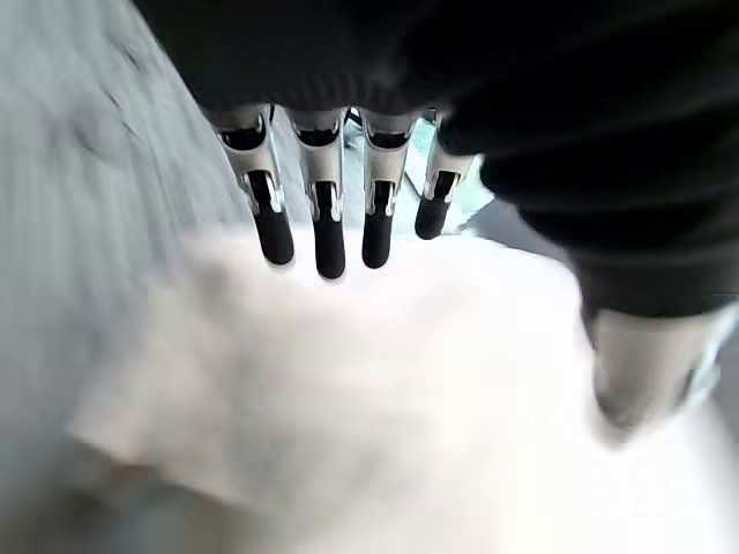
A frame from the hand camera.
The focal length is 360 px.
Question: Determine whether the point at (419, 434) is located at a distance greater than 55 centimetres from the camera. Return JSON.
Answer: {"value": false}

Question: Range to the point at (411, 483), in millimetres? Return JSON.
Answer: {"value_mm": 234}

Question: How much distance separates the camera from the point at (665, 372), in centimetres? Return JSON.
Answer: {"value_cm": 8.7}

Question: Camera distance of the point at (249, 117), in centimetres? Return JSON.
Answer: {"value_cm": 10.4}

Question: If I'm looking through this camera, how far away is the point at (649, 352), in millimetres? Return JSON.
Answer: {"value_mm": 84}

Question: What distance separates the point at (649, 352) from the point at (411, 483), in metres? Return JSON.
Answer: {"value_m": 0.188}

